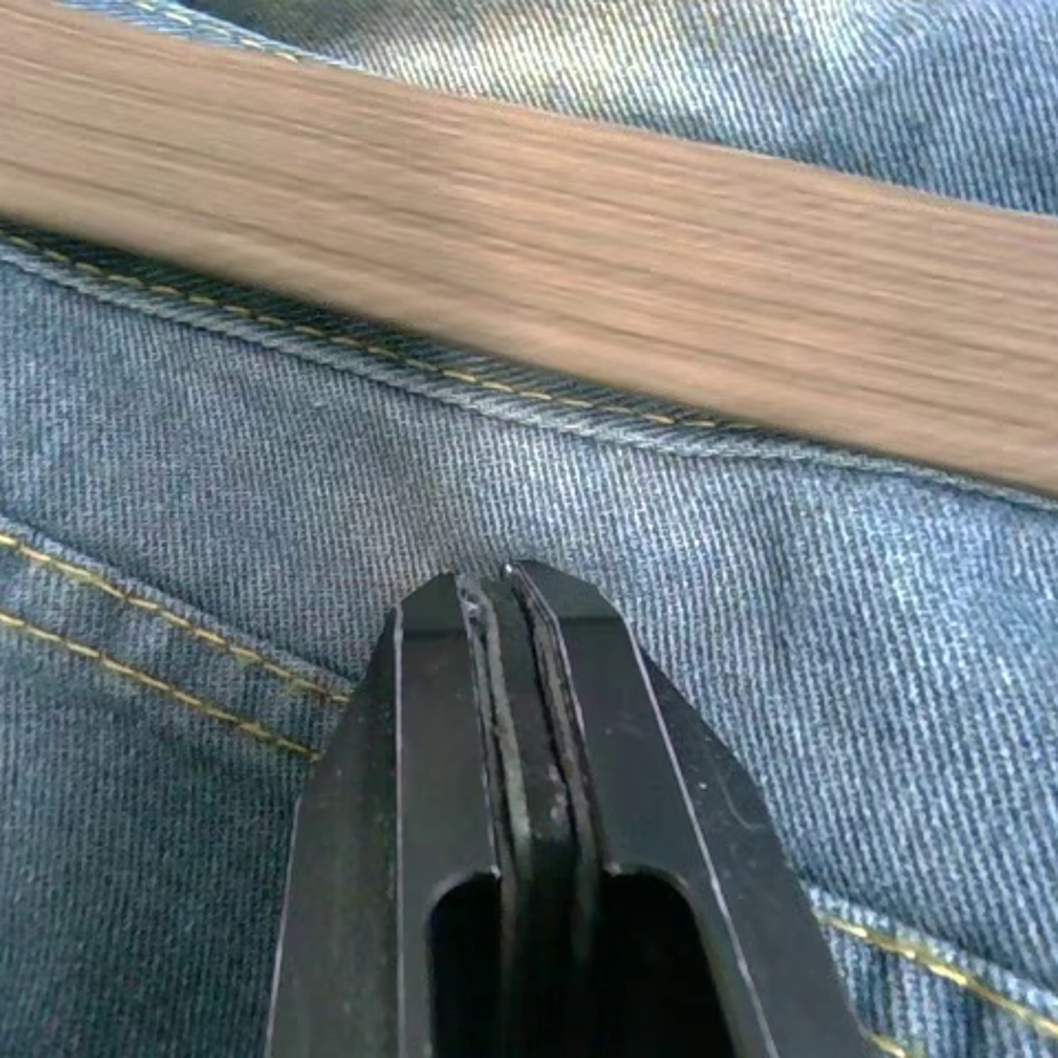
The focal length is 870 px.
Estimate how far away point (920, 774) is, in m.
0.086
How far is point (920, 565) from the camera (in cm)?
9.2
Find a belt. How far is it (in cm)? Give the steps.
Location: (505, 245)
Endpoints: (457, 340), (515, 107)
Size in pixels = √((515 − 457)² + (340 − 107)²) = 240 px
Real size ≈ 2.9 cm
Depth = focal length × real size / size in pixels = 870 × 2.9 / 240 = 10.5 cm
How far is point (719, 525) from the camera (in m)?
0.097
